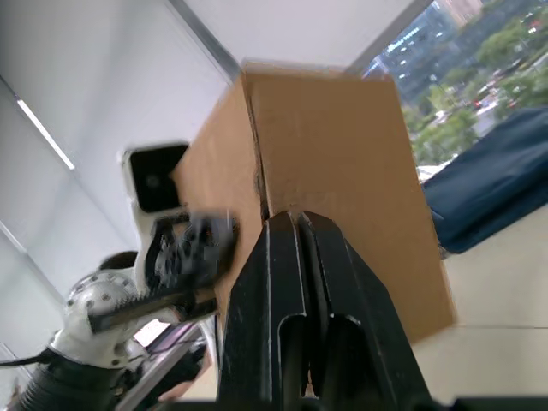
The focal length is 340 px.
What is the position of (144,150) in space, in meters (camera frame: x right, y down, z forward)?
(-0.078, -0.032, 0.201)

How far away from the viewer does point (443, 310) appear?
0.391ft

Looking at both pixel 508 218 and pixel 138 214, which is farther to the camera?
pixel 508 218

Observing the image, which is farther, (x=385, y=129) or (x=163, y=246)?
(x=163, y=246)

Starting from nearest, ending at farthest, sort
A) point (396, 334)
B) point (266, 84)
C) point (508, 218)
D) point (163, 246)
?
point (396, 334) → point (266, 84) → point (163, 246) → point (508, 218)

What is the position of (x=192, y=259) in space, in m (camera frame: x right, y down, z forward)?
(-0.036, 0.025, 0.148)

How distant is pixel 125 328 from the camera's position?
25.0cm

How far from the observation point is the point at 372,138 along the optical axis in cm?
12.2

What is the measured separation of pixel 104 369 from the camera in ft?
0.822

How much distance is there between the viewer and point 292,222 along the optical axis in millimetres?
85

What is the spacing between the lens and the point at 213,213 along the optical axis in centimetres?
13.7

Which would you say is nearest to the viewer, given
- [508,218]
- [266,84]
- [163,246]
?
[266,84]

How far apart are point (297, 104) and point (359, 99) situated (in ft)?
0.085

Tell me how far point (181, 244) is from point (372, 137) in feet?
0.332

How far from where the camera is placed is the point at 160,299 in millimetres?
157

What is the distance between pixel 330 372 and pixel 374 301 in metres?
0.016

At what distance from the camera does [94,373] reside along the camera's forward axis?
0.247 m

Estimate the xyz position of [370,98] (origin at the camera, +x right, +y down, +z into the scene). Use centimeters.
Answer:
(3.5, -3.8, 12.2)

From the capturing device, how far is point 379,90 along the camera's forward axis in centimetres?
12.5

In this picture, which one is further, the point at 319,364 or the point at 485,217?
the point at 485,217

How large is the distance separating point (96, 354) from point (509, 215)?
0.482m

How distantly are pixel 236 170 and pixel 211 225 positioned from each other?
0.096ft

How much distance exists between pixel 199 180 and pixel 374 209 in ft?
0.277
